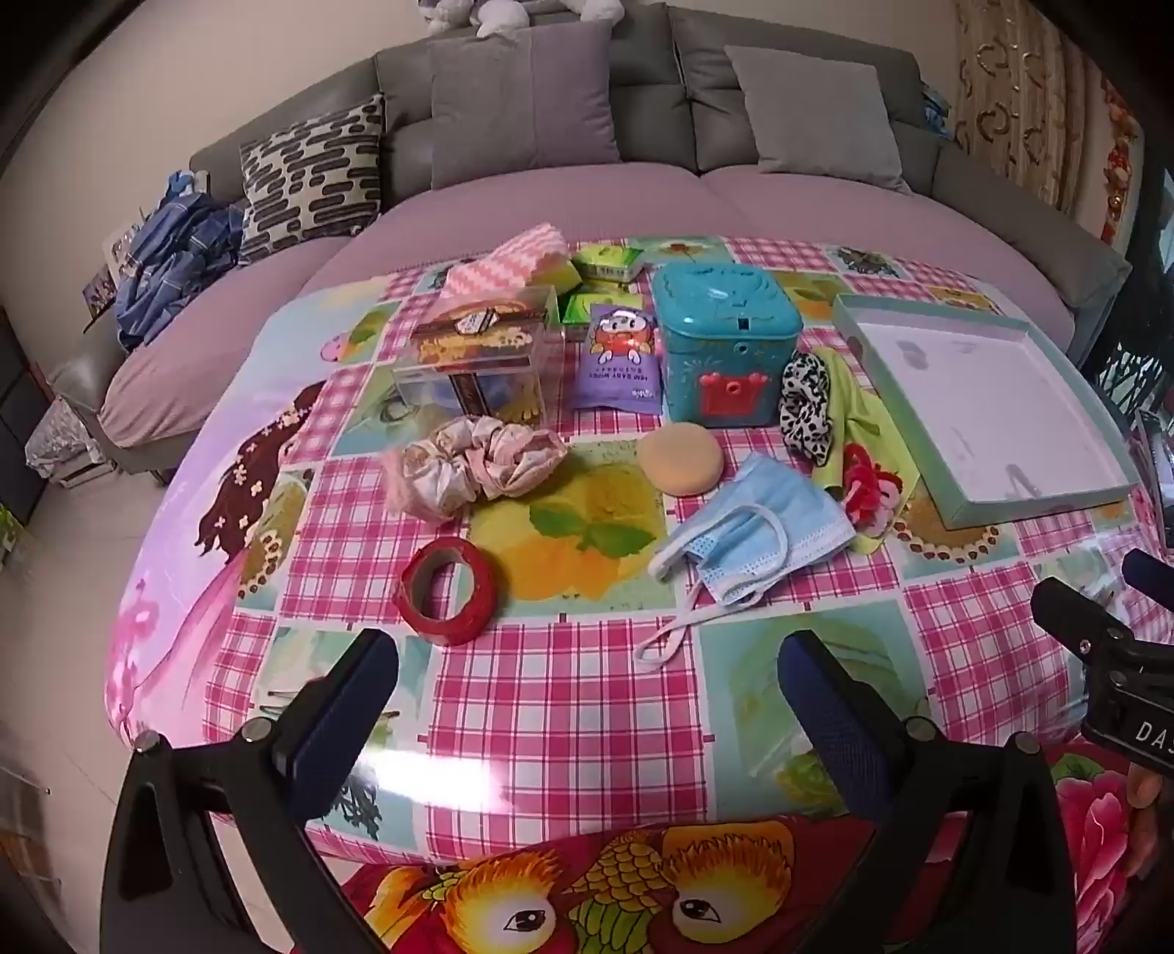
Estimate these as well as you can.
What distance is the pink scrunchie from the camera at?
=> 23.9 centimetres
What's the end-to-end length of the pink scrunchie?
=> 9.8 centimetres
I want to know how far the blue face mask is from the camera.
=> 20.8 centimetres
